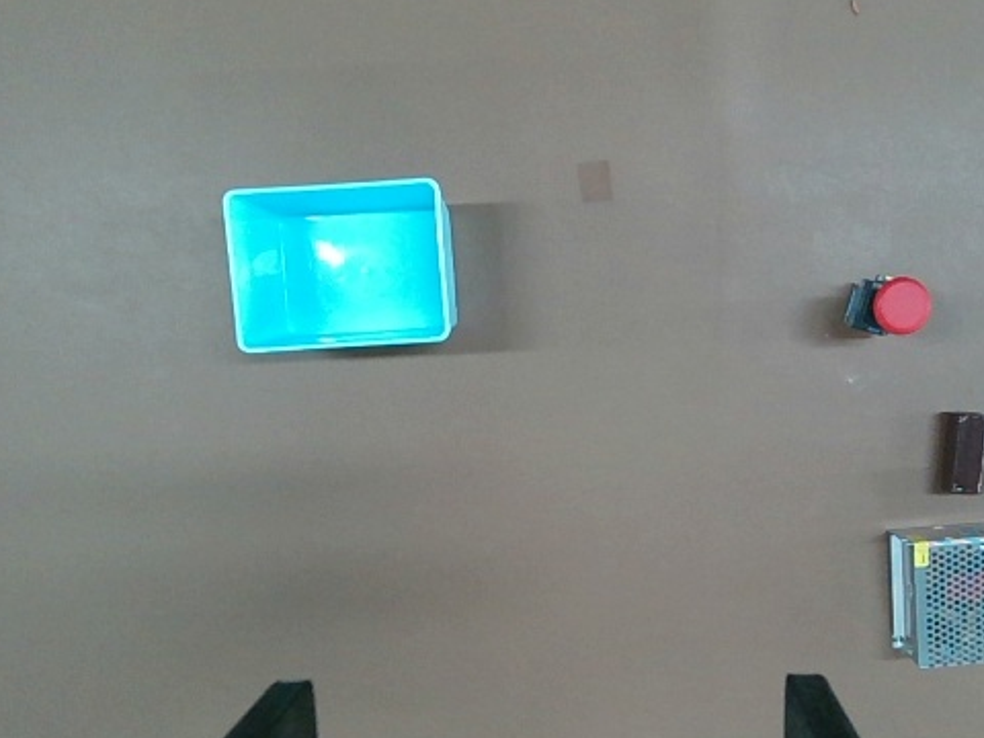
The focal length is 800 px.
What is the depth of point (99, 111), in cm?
57.9
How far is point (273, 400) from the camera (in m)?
0.601
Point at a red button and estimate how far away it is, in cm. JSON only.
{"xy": [900, 304], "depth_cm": 52.8}
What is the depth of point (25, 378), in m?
0.596
